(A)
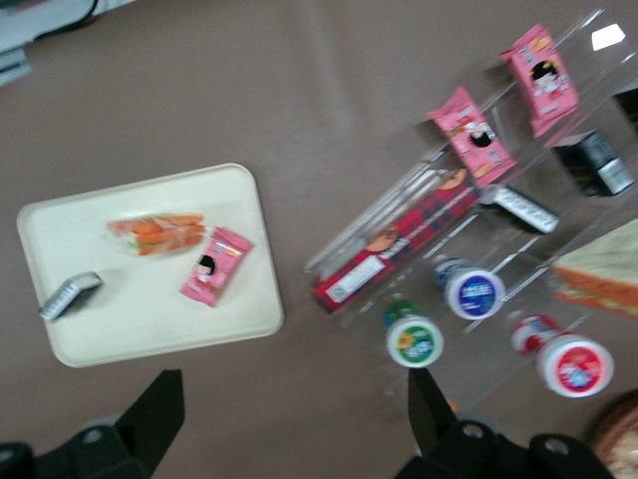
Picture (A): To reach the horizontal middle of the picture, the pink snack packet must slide left.
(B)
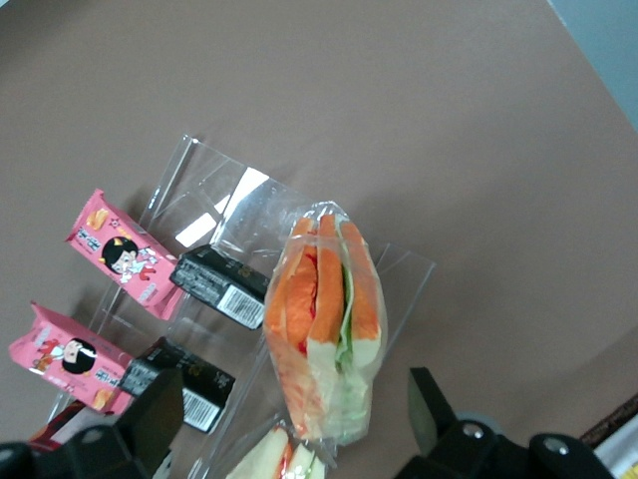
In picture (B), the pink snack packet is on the left.
